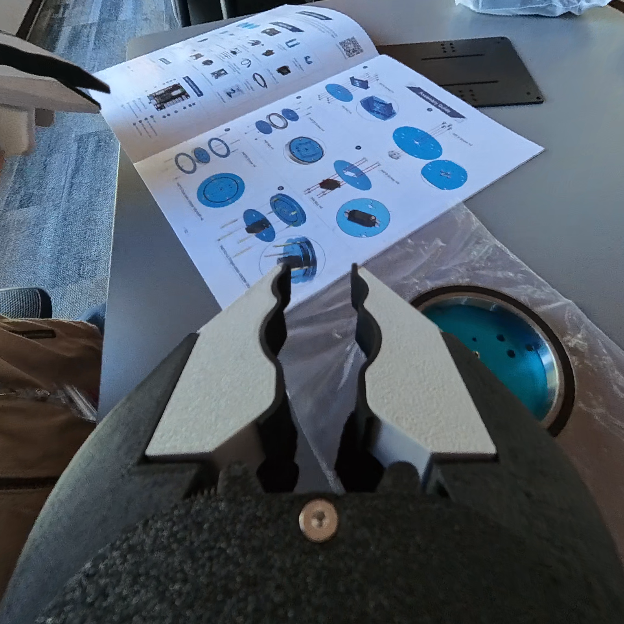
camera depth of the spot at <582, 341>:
17.5 cm
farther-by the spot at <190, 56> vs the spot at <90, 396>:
10.2 cm
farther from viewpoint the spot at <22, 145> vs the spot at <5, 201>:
the spot at <5, 201>
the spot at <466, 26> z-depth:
35.9 cm
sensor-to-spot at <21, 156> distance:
169.3 cm
